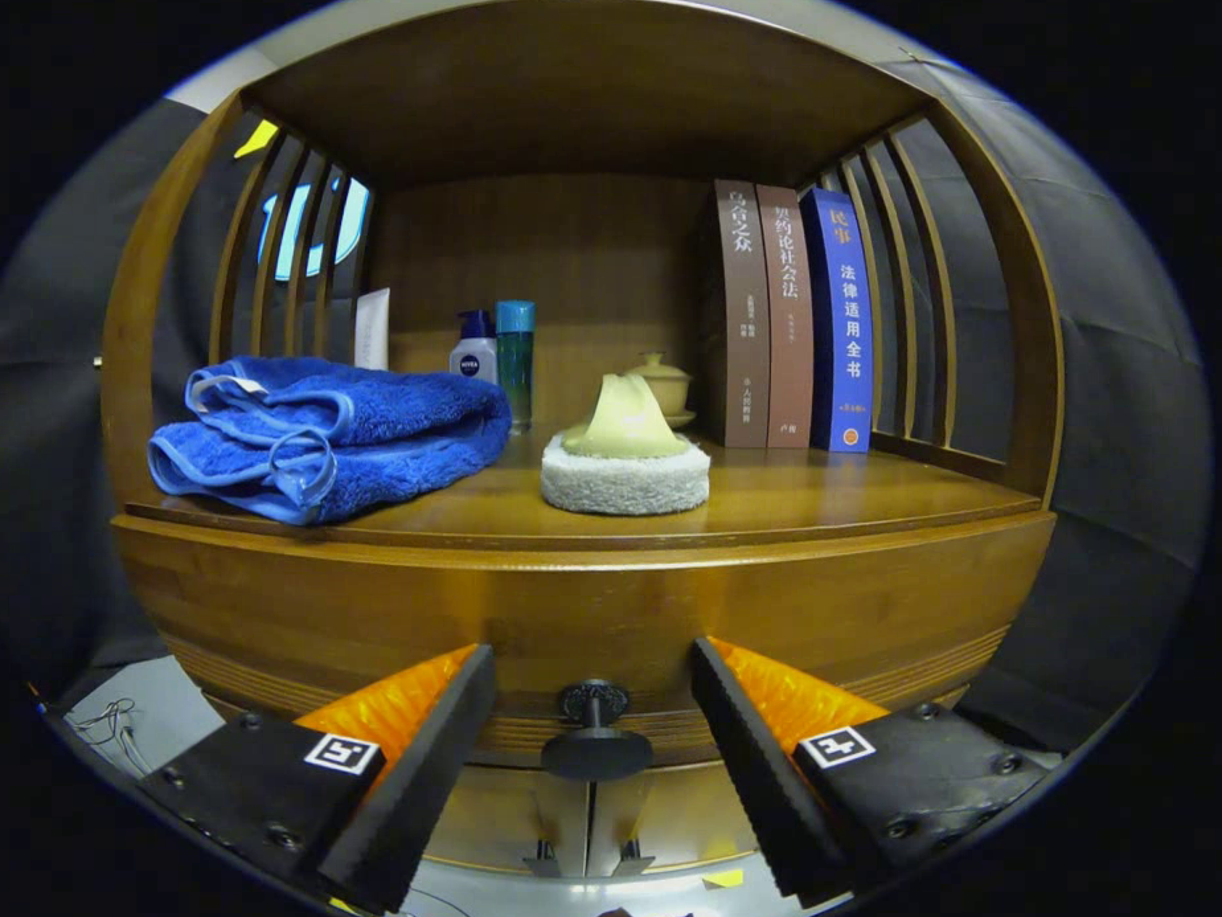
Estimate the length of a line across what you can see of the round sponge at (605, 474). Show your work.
True size: about 6.7 cm
Opposite edges: (541, 474), (706, 476)
Apparent size = sqrt((706 - 541)^2 + (476 - 474)^2) = 165 px
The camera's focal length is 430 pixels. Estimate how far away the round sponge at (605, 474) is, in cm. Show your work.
Depth = focal length * true size / apparent size = 430 * 6.7 / 165 = 17.5 cm
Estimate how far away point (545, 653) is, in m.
0.130
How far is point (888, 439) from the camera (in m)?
0.303
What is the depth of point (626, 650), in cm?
13.1
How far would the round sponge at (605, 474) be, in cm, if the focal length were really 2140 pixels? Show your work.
Depth = focal length * true size / apparent size = 2140 * 6.7 / 165 = 86.9 cm
